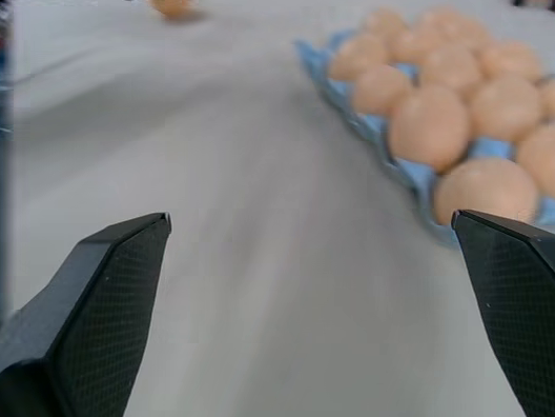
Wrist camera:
The surface at (352, 62) lies at roughly 11 inches from the camera.
Of the surface at (552, 388) and the surface at (24, 203), the lower depth value goes to the surface at (552, 388).
Looking at the surface at (315, 134) and the surface at (352, 254), the one further back is the surface at (315, 134).
The surface at (128, 395) lies at roughly 3 inches from the camera.
The estimated distance from the surface at (552, 388) to the surface at (128, 395) is 3 inches.
Measured from the camera, the surface at (345, 157) is 11 inches away.
The vector from the surface at (352, 62) to the surface at (315, 134) has a length of 2 inches.
The Euclidean distance from the surface at (345, 157) to the surface at (352, 254) measures 3 inches.
